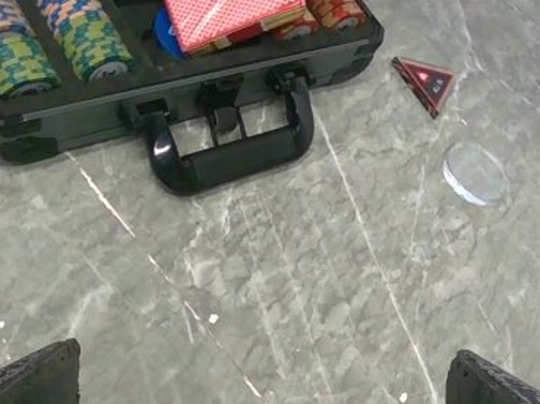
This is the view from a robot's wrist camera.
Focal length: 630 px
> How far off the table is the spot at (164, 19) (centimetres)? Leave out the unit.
4.3
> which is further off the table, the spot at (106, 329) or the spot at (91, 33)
spot at (91, 33)
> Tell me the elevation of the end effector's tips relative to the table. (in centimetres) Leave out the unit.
23.9
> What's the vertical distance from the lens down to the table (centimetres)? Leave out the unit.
37.4
